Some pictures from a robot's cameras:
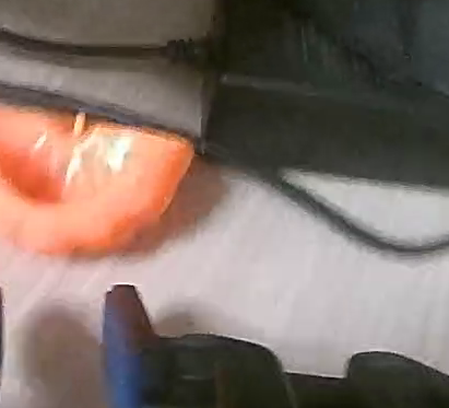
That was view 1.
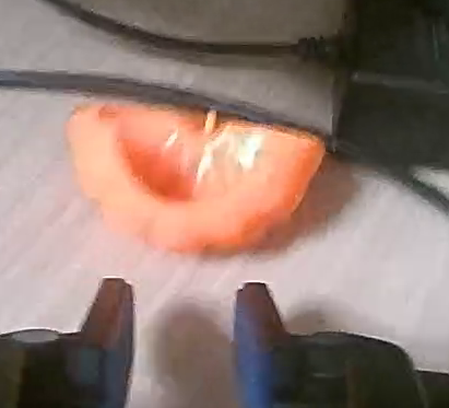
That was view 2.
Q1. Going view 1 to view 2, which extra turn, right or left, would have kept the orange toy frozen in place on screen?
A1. right

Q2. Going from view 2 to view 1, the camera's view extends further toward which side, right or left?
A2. right

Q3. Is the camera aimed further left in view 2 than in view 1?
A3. yes

